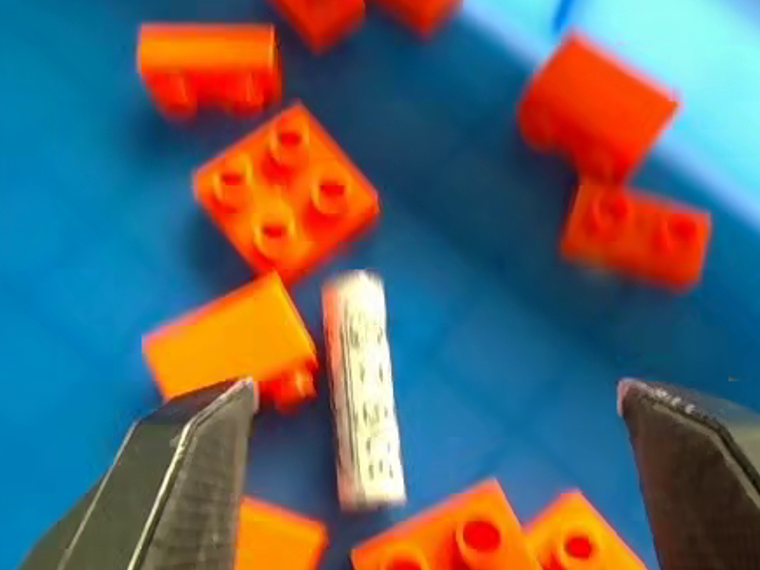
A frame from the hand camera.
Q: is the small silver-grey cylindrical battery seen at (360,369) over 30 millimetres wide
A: No.
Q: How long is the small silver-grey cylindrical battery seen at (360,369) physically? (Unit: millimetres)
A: 50
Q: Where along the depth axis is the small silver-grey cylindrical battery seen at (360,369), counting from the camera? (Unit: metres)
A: 0.14
